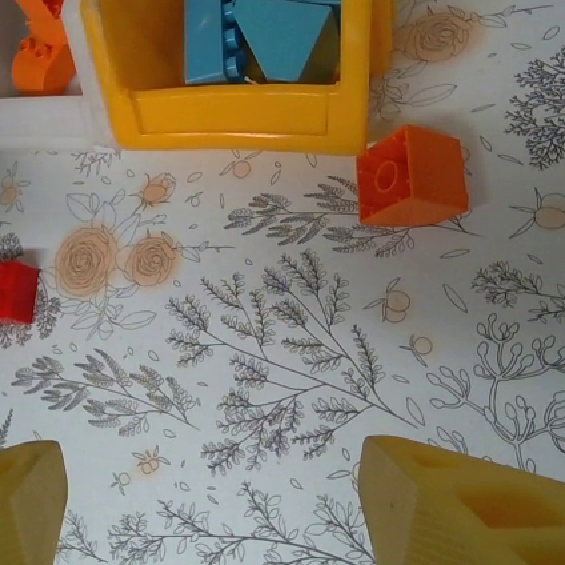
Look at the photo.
distance, fingertips to the orange-yellow container near <132, 4>:
8.5 in
distance, fingertips to the orange lego near <411, 179>:
5.7 in
